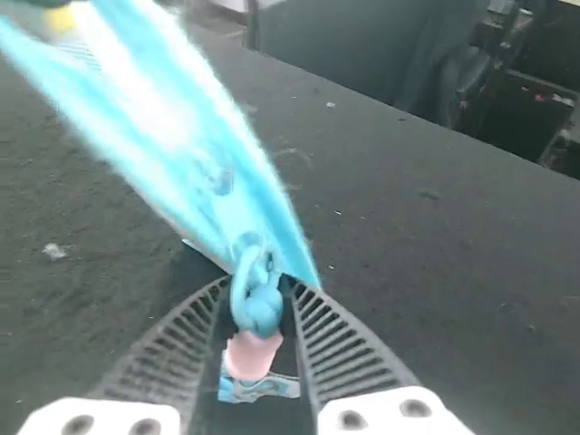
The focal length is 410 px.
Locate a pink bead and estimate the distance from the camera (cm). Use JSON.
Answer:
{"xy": [247, 353], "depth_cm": 12.4}

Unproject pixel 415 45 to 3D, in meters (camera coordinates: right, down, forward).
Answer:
(0.213, -0.271, 0.667)

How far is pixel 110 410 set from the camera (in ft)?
0.244

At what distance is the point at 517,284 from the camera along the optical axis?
0.946 feet

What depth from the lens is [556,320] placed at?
270mm

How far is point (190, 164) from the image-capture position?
12.9 centimetres

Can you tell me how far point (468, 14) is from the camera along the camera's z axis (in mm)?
643

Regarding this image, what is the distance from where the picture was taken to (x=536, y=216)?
0.340 metres

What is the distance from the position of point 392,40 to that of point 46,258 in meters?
0.612

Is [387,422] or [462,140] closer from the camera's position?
[387,422]

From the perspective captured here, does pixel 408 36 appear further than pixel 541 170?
Yes

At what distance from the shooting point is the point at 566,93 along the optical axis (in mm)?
1164

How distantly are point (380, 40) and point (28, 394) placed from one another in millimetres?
674

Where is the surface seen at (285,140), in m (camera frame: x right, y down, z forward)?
(0.002, -0.068, 0.386)

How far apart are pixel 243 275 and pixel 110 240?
19.2cm

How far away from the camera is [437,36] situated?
0.646 metres

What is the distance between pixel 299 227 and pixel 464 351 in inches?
5.32
